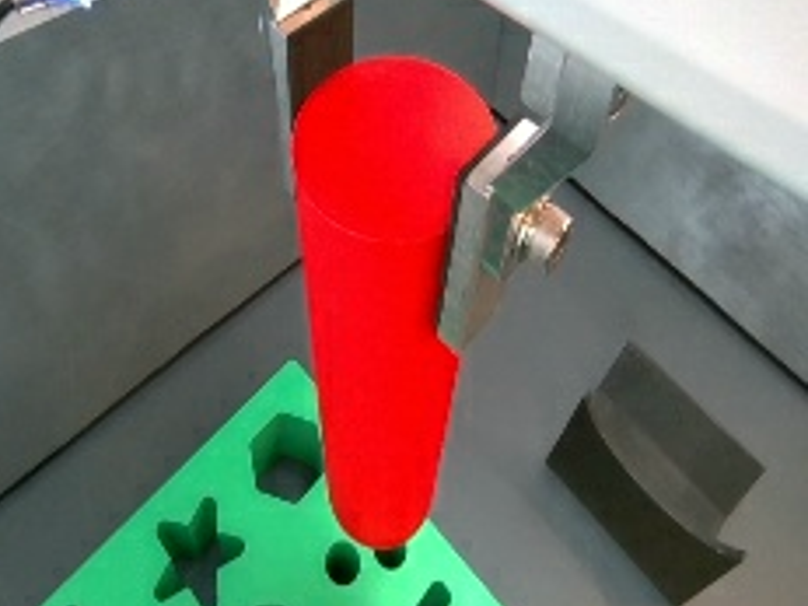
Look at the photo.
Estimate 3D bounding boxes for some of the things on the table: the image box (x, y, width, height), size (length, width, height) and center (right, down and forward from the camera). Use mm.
1. black curved block: [549, 347, 214, 259], [118, 110, 63], [195, 97, 429] mm

